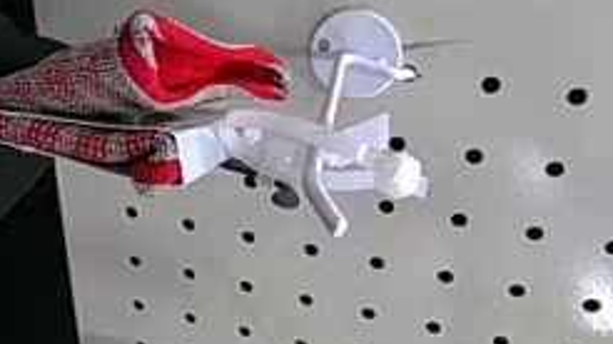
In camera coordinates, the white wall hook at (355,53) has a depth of 195mm.
